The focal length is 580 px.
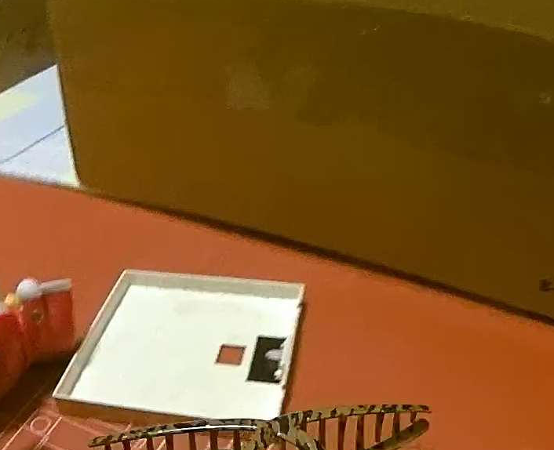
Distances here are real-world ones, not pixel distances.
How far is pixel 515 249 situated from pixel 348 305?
80 millimetres

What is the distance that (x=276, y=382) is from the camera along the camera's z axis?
22.3 centimetres

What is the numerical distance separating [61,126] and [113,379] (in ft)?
1.00

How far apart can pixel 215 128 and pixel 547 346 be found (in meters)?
0.19

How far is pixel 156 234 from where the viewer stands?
0.32m

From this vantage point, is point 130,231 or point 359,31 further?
point 130,231

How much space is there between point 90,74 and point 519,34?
22.6 centimetres

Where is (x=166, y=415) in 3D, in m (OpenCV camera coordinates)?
(-0.041, 0.068, 0.203)

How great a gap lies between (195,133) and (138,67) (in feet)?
0.16

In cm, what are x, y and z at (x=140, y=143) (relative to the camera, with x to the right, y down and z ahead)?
(-7.6, -4.8, 32.6)

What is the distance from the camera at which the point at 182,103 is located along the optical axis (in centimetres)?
29.6

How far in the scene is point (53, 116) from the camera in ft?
1.60

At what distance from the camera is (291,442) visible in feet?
0.45

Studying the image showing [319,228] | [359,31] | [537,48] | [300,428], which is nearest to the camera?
[300,428]

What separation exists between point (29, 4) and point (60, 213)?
0.99 metres

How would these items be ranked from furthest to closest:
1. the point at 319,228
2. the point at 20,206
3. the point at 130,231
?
the point at 20,206 > the point at 130,231 > the point at 319,228

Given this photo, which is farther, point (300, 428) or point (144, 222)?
point (144, 222)

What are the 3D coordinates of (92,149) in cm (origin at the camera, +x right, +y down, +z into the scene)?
(-11.2, -4.9, 34.8)

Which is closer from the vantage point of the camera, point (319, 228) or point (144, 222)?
point (319, 228)

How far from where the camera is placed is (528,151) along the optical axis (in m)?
0.22

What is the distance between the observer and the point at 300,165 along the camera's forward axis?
11.06 inches

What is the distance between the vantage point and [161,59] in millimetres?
288

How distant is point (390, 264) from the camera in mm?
284
